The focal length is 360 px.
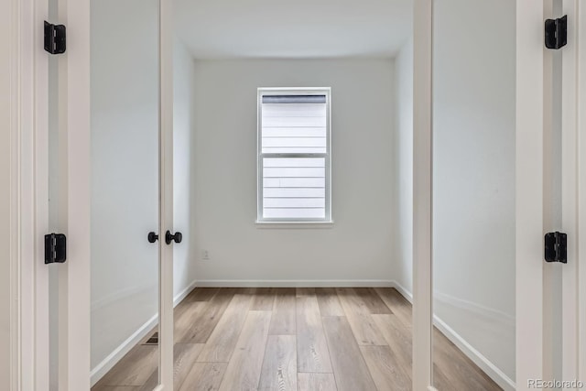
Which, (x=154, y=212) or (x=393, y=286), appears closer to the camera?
(x=154, y=212)

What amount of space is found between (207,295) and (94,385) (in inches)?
115

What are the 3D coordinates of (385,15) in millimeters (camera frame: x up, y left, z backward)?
(1699, -875, -3365)

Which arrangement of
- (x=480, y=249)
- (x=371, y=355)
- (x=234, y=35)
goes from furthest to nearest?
(x=234, y=35), (x=371, y=355), (x=480, y=249)

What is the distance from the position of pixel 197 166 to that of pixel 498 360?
149 inches

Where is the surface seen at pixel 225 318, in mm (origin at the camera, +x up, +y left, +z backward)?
(-1138, 624, -3314)

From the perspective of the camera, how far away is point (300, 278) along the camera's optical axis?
4.44 meters

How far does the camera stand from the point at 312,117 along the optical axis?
14.7 feet

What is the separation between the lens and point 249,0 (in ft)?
10.3

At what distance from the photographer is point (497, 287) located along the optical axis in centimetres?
139

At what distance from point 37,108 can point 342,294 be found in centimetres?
367

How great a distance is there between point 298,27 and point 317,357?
3030mm

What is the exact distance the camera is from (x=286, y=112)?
4.48m

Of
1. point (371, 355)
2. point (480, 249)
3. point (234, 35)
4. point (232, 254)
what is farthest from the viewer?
point (232, 254)

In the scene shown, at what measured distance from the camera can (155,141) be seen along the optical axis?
158 cm

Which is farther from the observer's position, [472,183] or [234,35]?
[234,35]

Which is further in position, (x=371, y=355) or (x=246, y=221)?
(x=246, y=221)

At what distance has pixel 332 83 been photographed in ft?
14.6

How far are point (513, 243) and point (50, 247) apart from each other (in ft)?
4.97

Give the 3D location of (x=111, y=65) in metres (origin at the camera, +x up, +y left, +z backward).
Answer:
(0.49, 0.69, -1.36)

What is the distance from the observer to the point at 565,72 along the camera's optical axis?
971 mm

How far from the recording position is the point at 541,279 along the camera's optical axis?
1.01 meters

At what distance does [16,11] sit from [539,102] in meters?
1.44
